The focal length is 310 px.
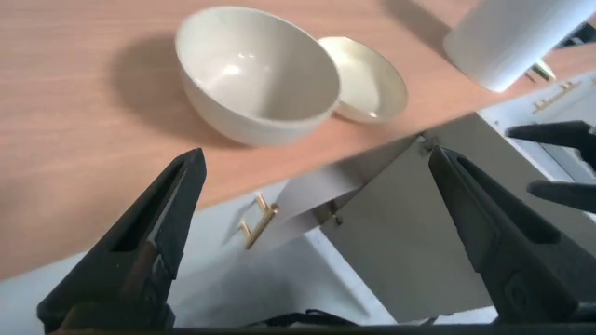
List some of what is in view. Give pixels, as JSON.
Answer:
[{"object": "shallower cream bowl", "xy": [367, 79]}, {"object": "deep white bowl", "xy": [261, 75]}, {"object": "tall white cylindrical container", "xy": [512, 37]}]

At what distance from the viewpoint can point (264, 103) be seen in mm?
326
